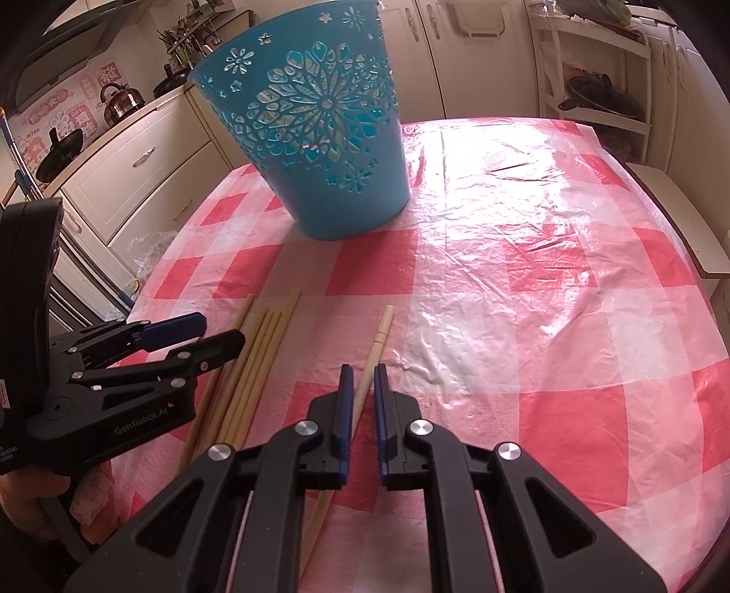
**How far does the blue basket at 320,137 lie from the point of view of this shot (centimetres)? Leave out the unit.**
13.6

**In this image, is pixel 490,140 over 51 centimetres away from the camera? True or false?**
false

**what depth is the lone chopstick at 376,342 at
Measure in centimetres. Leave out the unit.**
14.3

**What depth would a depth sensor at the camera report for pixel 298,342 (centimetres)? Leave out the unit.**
15.8

